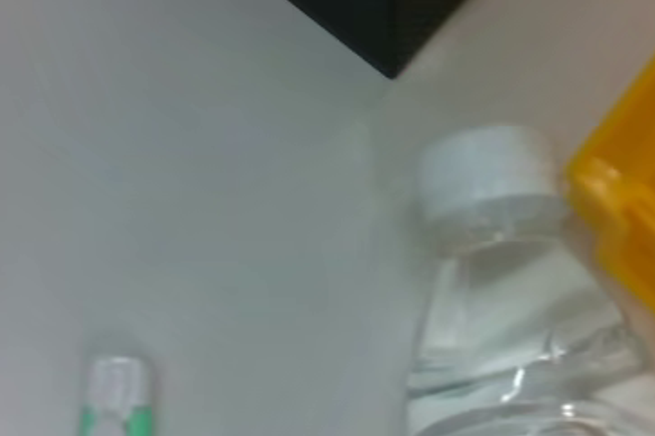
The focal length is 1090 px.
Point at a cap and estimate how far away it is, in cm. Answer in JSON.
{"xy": [495, 163], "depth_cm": 23.3}
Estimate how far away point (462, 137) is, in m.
0.23
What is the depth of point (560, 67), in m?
0.28
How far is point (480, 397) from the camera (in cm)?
22.6
